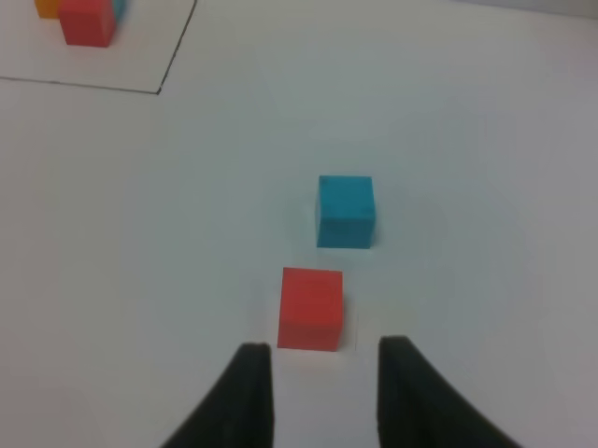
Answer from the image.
the spot at (493, 161) or the blue cube at (346, 211) nearer to camera
blue cube at (346, 211)
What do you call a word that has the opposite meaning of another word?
A word with the opposite meaning of another is called an antonym.
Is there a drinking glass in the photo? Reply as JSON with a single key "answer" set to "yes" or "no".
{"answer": "no"}
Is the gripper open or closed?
It is open.
Distance from camera to the red cube at (310, 309): does it exceed 0.7 m?
No.
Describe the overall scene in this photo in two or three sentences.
A few brightly colored blocks sit on a plain, pale surface, with two of them near the middle of the view and others grouped in the top-left corner. The corner group rests on an area bordered by a thin dark line. Two dark gripper fingers reach in from the bottom edge.
Guess how far the spot at (494, 343) is from the lens. (in metres)
0.401
The spot at (343, 228) — depth, in metres?
0.419
